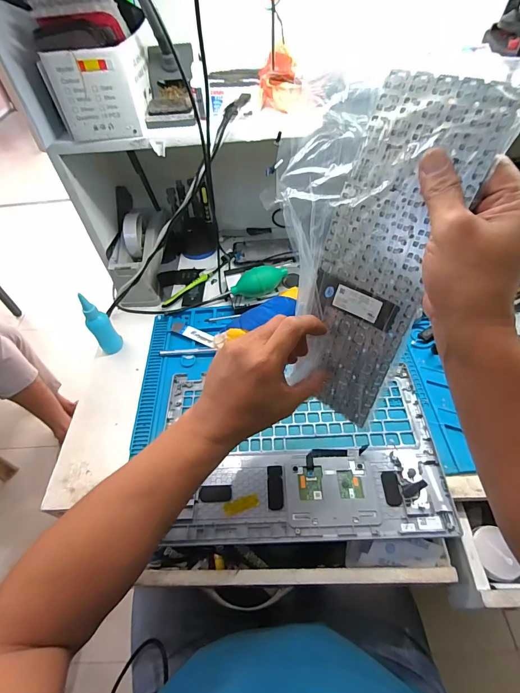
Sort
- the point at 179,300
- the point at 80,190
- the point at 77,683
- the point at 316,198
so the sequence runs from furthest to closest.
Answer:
1. the point at 77,683
2. the point at 179,300
3. the point at 80,190
4. the point at 316,198

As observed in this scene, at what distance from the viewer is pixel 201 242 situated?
0.749 meters

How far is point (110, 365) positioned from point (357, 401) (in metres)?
0.407

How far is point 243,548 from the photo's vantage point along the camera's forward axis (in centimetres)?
44.2

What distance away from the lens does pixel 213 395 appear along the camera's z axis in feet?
1.058

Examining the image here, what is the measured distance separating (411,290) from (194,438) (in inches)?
9.23

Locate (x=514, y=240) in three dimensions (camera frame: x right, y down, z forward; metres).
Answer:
(0.168, -0.070, 0.226)

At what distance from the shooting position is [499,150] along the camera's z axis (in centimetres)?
24.4

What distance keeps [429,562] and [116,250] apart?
68.7cm

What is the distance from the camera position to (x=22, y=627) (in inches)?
10.37

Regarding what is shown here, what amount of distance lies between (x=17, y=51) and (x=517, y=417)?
2.106 feet

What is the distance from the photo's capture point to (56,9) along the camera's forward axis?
0.385 m

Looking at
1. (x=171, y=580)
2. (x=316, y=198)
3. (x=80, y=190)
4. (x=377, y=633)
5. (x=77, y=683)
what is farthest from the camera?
(x=77, y=683)

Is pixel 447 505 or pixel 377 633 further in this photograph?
pixel 377 633

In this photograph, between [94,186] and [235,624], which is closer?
[235,624]

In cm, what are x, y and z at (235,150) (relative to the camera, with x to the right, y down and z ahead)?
(-4.9, -38.1, 66.4)

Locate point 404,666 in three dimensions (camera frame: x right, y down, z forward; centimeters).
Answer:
(18.4, 40.9, 43.6)

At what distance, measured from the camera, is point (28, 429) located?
1458 millimetres

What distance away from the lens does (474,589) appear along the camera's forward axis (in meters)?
0.387

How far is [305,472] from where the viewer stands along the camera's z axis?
0.440 m

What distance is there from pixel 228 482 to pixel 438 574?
263 millimetres

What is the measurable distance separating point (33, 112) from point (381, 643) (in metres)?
0.822

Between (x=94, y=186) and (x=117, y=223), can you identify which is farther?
(x=117, y=223)
